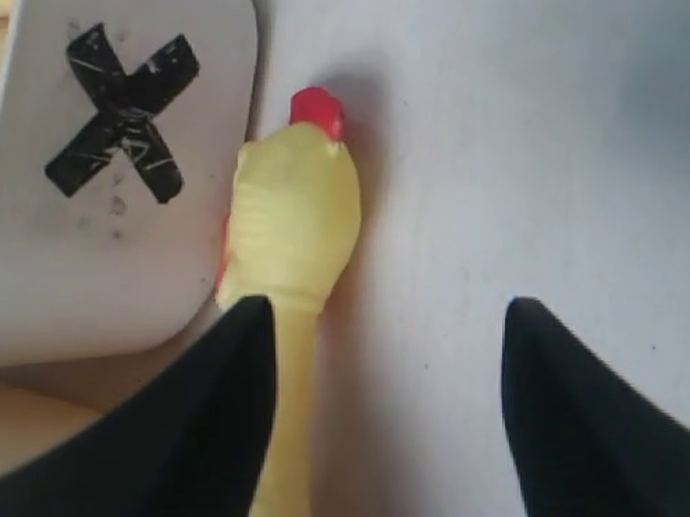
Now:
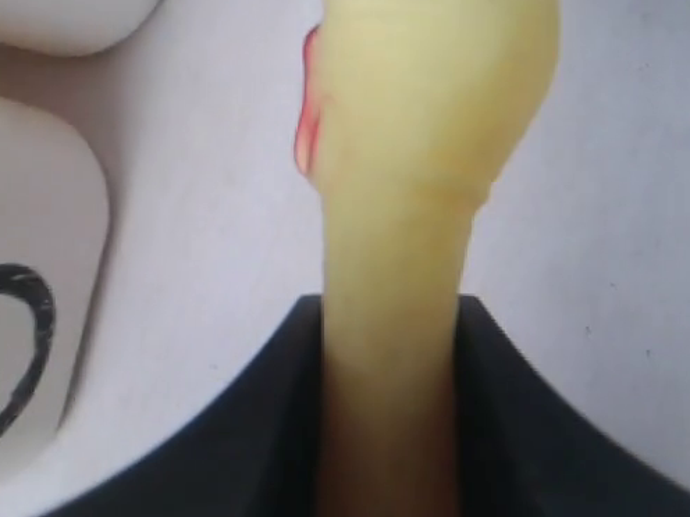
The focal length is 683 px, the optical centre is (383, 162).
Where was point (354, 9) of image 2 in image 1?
moved
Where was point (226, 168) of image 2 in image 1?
hidden
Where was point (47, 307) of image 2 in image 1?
out of view
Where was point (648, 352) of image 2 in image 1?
out of view
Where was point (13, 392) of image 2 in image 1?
out of view
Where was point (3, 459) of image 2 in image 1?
out of view
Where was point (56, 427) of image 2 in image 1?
out of view
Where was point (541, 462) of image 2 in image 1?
on the gripper
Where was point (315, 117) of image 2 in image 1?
moved
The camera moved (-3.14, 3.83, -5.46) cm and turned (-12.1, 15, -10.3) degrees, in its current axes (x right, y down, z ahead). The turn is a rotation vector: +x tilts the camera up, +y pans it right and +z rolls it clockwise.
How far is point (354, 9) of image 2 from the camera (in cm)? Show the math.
Match in image 1: it moved, so can't triangulate
Estimated depth ~ 9.4 cm
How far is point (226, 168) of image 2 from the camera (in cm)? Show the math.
Match in image 1: hidden, so can't triangulate
Estimated depth ~ 26.5 cm
